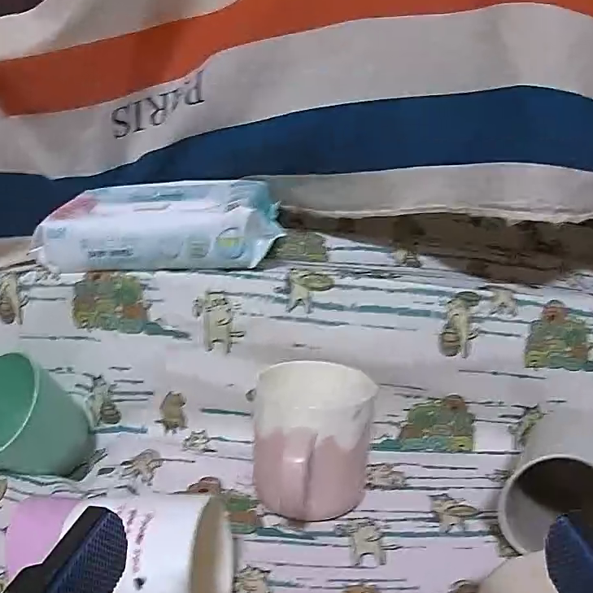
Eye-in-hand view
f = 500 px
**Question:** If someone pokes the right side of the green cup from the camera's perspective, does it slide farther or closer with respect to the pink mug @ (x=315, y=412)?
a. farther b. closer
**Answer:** a

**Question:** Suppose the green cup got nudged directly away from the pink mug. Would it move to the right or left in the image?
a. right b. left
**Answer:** b

